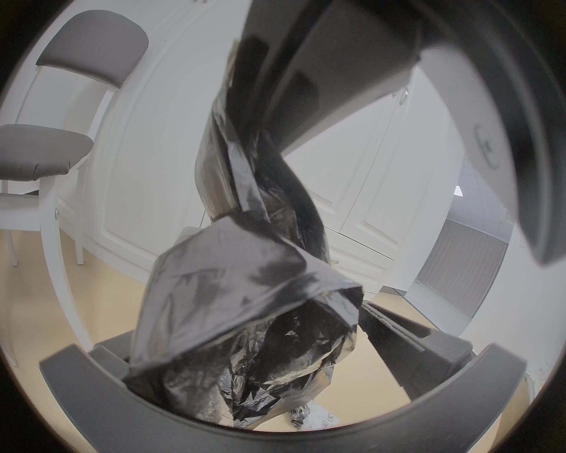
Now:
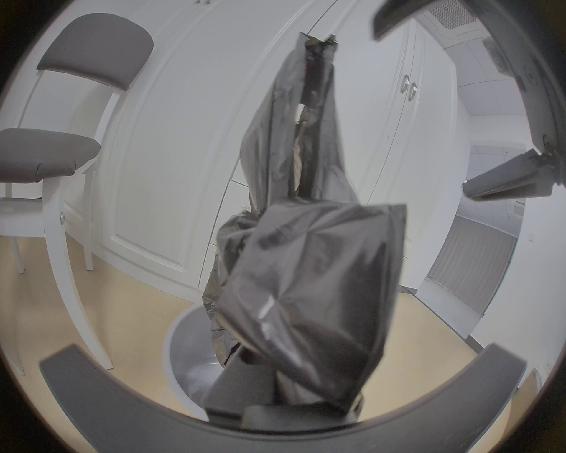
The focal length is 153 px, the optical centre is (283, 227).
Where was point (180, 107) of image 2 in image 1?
[172, 106]
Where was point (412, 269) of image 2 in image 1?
[400, 271]
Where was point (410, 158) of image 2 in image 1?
[398, 162]
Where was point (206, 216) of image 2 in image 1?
[193, 213]
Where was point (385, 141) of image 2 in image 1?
[373, 144]
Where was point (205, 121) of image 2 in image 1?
[195, 121]
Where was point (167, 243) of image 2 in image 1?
[155, 239]
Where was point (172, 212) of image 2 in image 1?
[161, 208]
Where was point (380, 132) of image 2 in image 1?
[368, 135]
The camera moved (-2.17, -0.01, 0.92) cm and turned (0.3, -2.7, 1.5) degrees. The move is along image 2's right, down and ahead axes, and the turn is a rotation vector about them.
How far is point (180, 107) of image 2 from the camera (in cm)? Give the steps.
In image 1: (172, 106)
Lens distortion: too large to triangulate
Depth by eye ≈ 28.1 cm
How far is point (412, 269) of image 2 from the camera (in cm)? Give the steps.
In image 1: (400, 271)
Lens distortion: too large to triangulate
Depth by eye ≈ 144.1 cm
